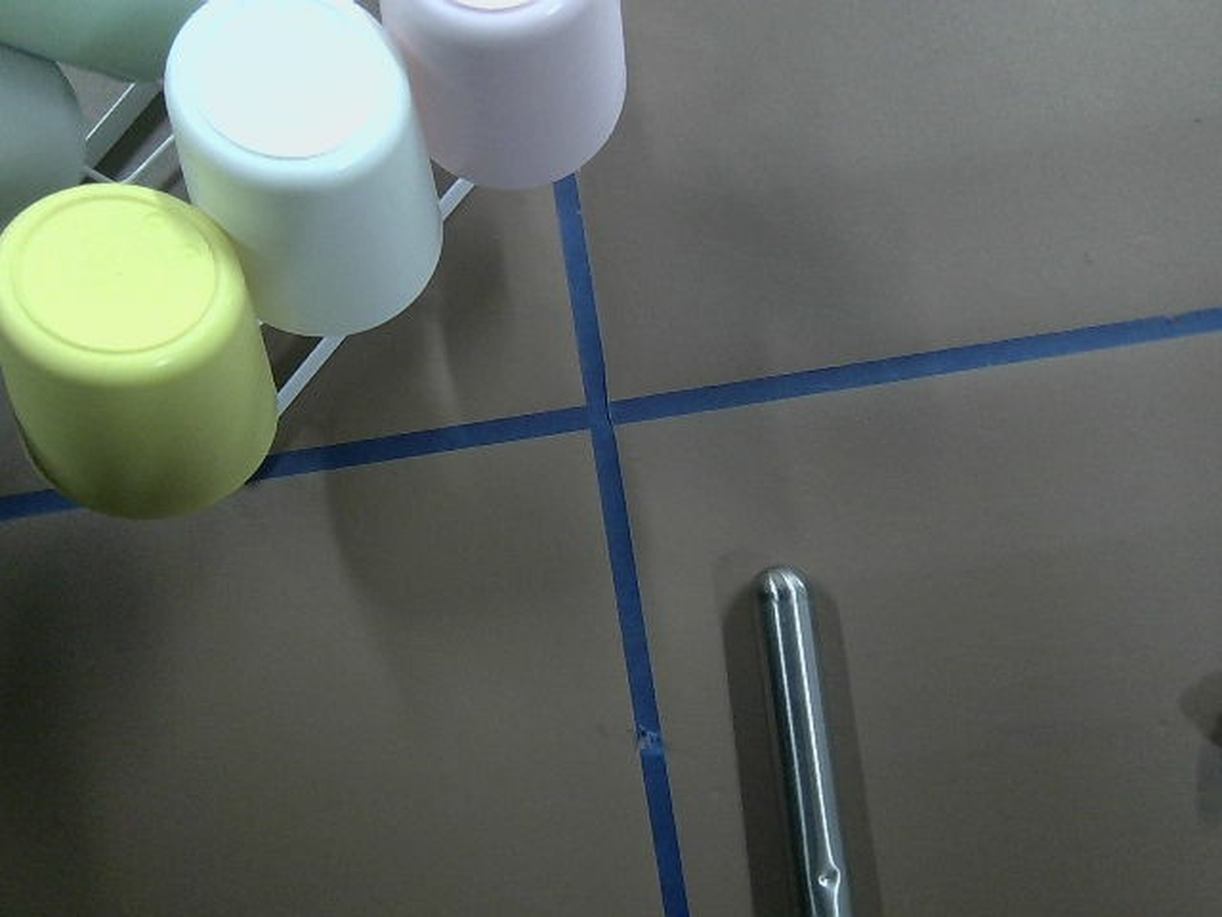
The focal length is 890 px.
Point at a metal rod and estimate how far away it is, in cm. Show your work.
Pixel: (791, 635)
Endpoints: (782, 746), (827, 740)
Size in pixels = √((827 - 782)² + (746 - 740)²) = 45 px
True size ≈ 1.8 cm
Distance = focal length · true size / size in pixels = 890 · 1.8 / 45 = 35.6 cm
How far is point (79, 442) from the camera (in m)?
0.23
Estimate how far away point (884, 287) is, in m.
0.36
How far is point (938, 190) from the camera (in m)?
0.36
